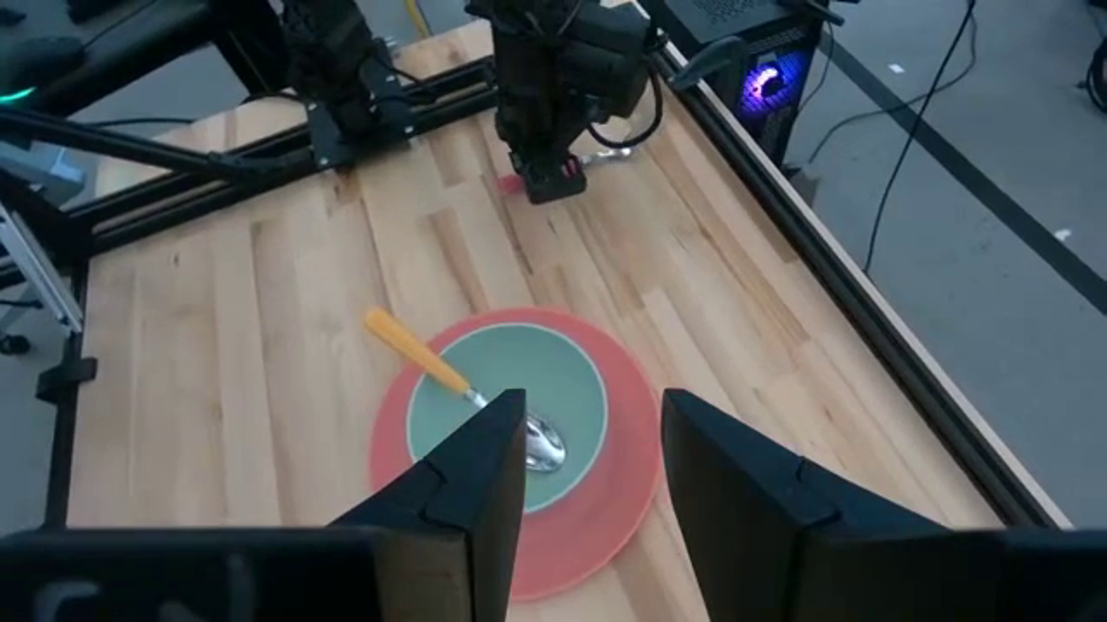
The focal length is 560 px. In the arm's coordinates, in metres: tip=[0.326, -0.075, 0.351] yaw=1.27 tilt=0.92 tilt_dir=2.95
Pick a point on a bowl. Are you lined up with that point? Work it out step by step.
Bowl: at (557, 384)
Spot straight below the gripper: (635, 591)
Error right in the image ~ -0.051 m
Error up in the image ~ 0.154 m
Image right, in the arm's axes = (cos(yaw), sin(yaw)) = (cos(1.27), sin(1.27)) = (0.296, 0.955)
Image up, in the arm's axes = (-sin(yaw), cos(yaw)) = (-0.955, 0.296)
Move = error right * image right + error up * image up = -0.051 * (0.296, 0.955) + 0.154 * (-0.955, 0.296) = (-0.162, -0.003) m
Goal = tip + move = (0.326, -0.075) + (-0.162, -0.003) = (0.164, -0.078) m
Distance to move = sqrt((-0.162)**2 + (-0.003)**2) = 0.162 m
Lined up (within 0.02 m)? 0.162 >= 0.02, so no
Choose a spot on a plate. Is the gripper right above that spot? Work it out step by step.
Plate: at (632, 493)
Spot straight below the gripper: (635, 591)
Error right in the image ~ 0.004 m
Error up in the image ~ 0.069 m
Image right, in the arm's axes = (cos(yaw), sin(yaw)) = (cos(1.27), sin(1.27)) = (0.296, 0.955)
Image up, in the arm's axes = (-sin(yaw), cos(yaw)) = (-0.955, 0.296)
Move = error right * image right + error up * image up = 0.004 * (0.296, 0.955) + 0.069 * (-0.955, 0.296) = (-0.065, 0.024) m
Goal = tip + move = (0.326, -0.075) + (-0.065, 0.024) = (0.261, -0.051) m
Distance to move = sqrt((-0.065)**2 + 0.024**2) = 0.069 m
Lined up (within 0.02 m)? 0.069 >= 0.02, so no
